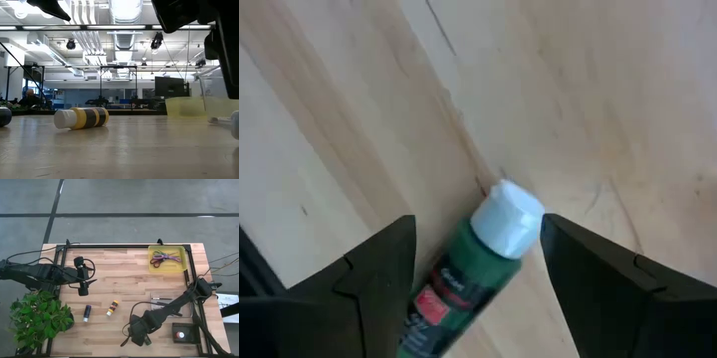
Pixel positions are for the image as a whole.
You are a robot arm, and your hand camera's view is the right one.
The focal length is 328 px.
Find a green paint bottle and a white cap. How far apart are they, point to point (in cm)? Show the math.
Green paint bottle: pixel (472, 273), depth ≈ 13.7 cm
White cap: pixel (509, 216), depth ≈ 13.4 cm
Offset in the image plane ≈ 2.9 cm
Depth offset = 13.7 - 13.4 = 0.3 cm
Straight-line distance = √(offset in the image plane² + depth offset²) = √(2.9² + 0.3²) = 2.9 cm
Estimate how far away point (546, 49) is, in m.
0.130
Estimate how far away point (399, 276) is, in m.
0.085
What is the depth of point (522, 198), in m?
0.138
